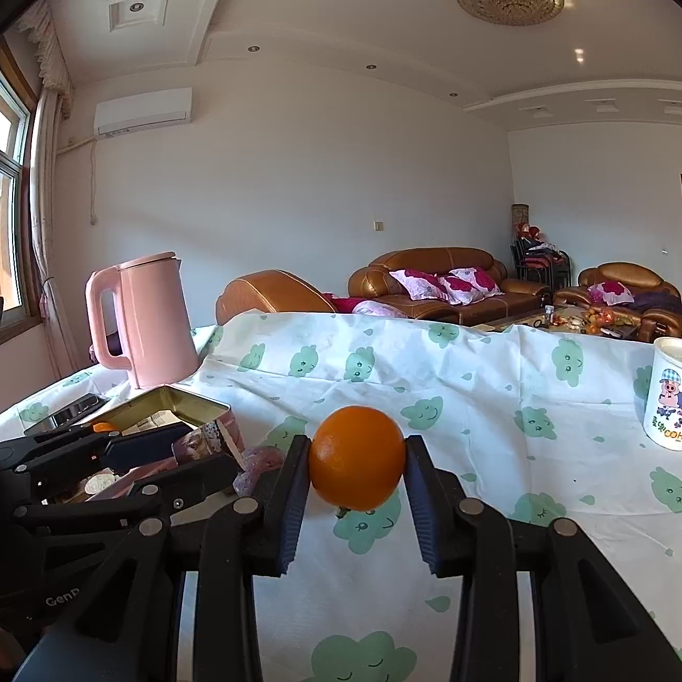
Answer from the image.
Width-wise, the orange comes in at 0.04 m.
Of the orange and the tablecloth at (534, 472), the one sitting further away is the tablecloth.
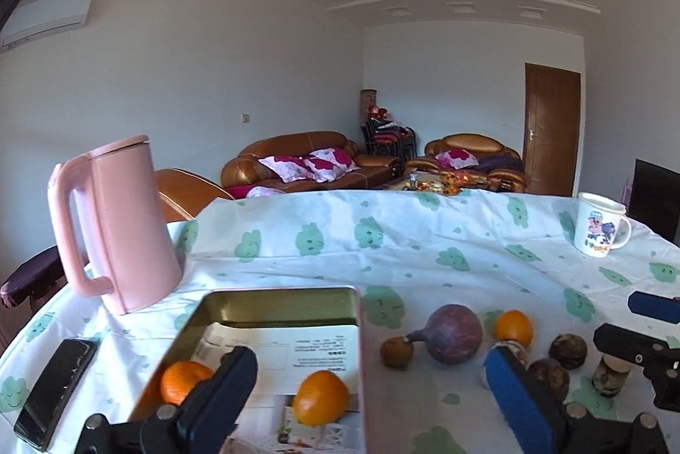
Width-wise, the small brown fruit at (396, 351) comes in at 0.03 m.
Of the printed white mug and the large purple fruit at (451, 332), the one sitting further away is the printed white mug.
